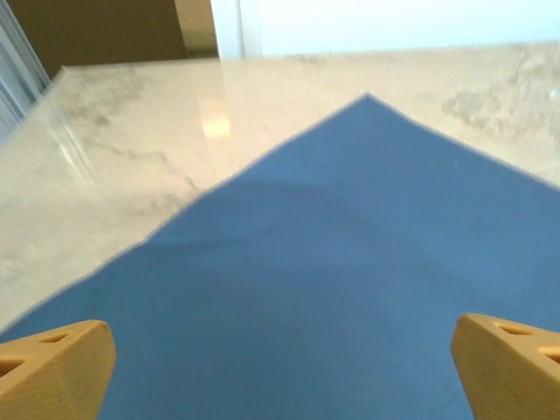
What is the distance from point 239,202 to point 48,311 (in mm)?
149

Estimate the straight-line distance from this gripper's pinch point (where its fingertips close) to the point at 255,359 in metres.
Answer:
0.113

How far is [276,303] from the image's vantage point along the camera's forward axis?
21.6 centimetres

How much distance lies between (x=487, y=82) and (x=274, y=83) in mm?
244

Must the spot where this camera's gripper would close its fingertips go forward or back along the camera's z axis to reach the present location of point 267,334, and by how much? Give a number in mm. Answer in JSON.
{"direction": "forward", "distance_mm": 109}

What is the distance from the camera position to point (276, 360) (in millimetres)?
192

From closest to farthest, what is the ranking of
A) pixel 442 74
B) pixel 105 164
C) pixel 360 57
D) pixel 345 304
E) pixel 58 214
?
1. pixel 345 304
2. pixel 58 214
3. pixel 105 164
4. pixel 442 74
5. pixel 360 57

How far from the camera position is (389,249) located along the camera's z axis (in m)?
0.239

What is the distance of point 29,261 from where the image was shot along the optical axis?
24.5 centimetres

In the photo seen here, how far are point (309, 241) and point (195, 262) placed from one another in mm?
82

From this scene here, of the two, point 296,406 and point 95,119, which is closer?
point 296,406

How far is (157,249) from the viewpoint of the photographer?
24.7 centimetres

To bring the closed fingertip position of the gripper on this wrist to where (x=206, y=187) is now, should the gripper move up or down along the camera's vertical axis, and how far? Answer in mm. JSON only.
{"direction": "up", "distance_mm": 51}

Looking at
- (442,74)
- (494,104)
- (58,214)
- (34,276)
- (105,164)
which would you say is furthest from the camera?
(442,74)

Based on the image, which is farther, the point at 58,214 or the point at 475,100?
the point at 475,100

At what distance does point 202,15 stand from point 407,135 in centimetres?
32.1

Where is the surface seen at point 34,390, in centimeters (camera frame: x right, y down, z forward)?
(-4.8, 3.6, 6.6)

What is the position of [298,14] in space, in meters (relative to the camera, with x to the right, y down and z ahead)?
(0.029, -0.254, 0.444)

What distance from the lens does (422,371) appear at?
18.5 cm

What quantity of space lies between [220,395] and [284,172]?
0.179 m

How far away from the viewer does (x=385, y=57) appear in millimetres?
437

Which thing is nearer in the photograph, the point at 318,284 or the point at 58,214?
the point at 318,284

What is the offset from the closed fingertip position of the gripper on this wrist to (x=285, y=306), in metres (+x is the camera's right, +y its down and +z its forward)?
(0.005, 0.028, 0.120)

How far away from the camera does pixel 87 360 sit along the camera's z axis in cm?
8.3

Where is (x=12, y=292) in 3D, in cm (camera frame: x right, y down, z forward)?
(-17.9, 5.7, 22.8)

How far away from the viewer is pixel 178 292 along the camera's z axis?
0.732 feet

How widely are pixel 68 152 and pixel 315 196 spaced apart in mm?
244
